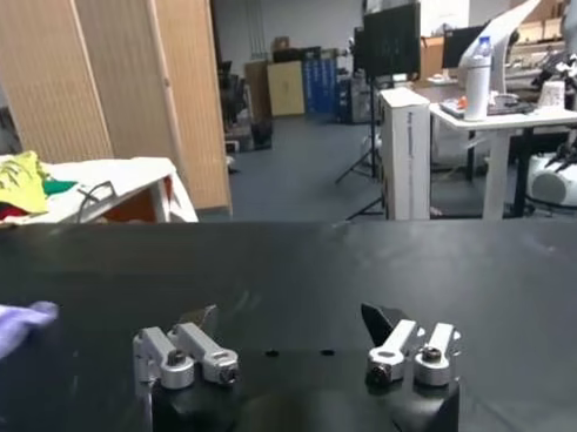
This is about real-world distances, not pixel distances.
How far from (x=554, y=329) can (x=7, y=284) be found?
0.693m

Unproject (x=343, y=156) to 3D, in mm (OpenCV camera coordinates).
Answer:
(621, -670, 4437)

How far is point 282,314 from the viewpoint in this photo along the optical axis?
42.7 centimetres

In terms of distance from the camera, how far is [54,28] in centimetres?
218.2

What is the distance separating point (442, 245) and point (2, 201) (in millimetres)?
873

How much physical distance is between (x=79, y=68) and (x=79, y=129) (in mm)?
365

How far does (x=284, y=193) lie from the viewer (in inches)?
137.01

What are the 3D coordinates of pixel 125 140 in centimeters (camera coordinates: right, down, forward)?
(-104.7, -48.5, 244.3)

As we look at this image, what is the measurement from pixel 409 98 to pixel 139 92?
162.8 centimetres

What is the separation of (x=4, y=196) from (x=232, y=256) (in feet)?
1.985

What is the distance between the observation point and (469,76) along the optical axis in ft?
4.141

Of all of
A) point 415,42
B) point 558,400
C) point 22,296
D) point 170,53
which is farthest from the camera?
point 170,53

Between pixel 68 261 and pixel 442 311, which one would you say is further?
pixel 68 261

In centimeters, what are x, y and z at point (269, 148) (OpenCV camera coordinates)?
(-26.3, -92.2, 532.8)

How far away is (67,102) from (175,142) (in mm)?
716

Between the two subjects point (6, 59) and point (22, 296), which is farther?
point (6, 59)

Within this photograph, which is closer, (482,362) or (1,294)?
(482,362)

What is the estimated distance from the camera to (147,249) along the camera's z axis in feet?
2.028

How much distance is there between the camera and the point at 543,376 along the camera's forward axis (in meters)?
0.315

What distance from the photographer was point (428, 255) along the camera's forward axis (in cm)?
51.4

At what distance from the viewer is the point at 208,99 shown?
2639mm

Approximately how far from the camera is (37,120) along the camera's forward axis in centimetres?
228.6

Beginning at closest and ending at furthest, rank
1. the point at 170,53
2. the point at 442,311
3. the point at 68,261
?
the point at 442,311 → the point at 68,261 → the point at 170,53
